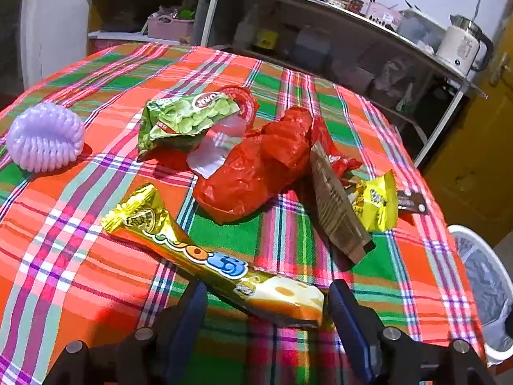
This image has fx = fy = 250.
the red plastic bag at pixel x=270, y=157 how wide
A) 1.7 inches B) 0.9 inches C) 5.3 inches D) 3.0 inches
A
